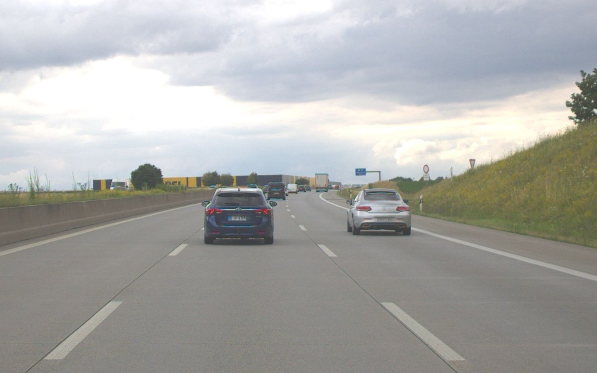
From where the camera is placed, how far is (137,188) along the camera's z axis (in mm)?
74858

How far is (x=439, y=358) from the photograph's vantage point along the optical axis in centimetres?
1247

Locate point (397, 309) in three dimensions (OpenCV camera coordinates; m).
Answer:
(1.22, 1.50, 17.32)

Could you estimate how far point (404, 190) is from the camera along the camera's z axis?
4223 centimetres

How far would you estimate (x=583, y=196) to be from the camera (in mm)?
58976

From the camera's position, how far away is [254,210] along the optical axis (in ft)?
110

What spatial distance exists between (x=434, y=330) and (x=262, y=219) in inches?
735

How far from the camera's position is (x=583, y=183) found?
6090 cm

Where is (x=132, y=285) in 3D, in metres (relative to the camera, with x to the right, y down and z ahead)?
(-2.49, 1.48, 21.03)

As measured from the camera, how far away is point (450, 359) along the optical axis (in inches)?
487

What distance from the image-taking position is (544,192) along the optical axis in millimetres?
68022

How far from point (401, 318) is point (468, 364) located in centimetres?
403

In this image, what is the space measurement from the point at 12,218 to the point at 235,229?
5.74 m

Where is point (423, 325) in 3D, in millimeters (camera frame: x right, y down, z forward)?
(1361, 1507, 15353)

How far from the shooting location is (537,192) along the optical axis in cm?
6997
